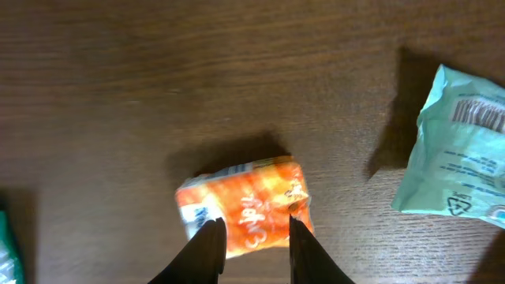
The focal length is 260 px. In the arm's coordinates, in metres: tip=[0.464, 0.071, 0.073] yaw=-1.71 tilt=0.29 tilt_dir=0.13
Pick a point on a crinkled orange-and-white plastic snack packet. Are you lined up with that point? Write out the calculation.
Crinkled orange-and-white plastic snack packet: at (251, 194)
Where the gripper would land: (257, 189)
Offset right in the image: about -0.004 m
Offset up in the image: about -0.004 m
Image right, in the arm's axes = (cos(yaw), sin(yaw)) = (cos(-1.71), sin(-1.71)) = (-0.139, -0.990)
Image up, in the arm's axes = (-sin(yaw), cos(yaw)) = (0.990, -0.139)
Move = offset right * image right + offset up * image up = -0.004 * (-0.139, -0.990) + (-0.004) * (0.990, -0.139) = (-0.003, 0.005) m
Target = tip + move = (0.464, 0.071) + (-0.003, 0.005) = (0.461, 0.076) m
Length of the move = sqrt((-0.003)^2 + 0.005^2) = 0.006 m
Lined up (within 0.02 m)? 0.006 < 0.02, so yes
